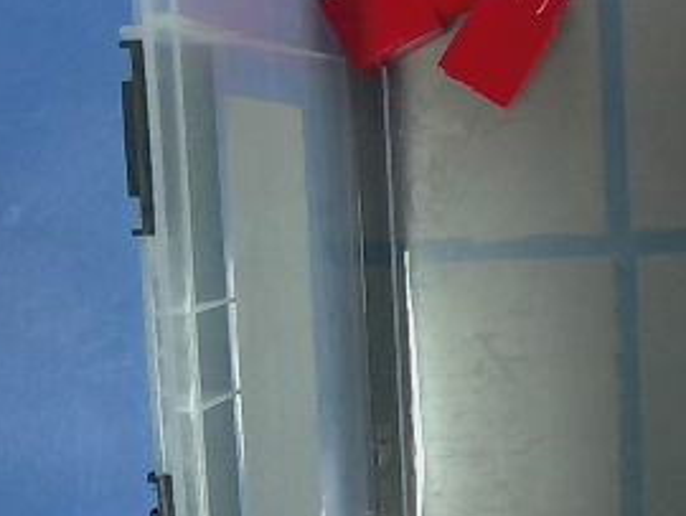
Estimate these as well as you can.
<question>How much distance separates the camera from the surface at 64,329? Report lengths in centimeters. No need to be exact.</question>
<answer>50 centimeters.</answer>
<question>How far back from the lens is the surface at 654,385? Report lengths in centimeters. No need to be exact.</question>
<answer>46 centimeters.</answer>
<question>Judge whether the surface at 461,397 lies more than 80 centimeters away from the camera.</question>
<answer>No.</answer>
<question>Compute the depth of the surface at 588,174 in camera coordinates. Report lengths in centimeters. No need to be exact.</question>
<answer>46 centimeters.</answer>
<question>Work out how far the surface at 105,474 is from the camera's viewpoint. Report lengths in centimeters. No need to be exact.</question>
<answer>50 centimeters.</answer>
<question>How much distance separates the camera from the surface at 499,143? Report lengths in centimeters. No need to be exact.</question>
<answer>46 centimeters.</answer>
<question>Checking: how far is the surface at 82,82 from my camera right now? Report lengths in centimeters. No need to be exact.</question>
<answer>49 centimeters.</answer>
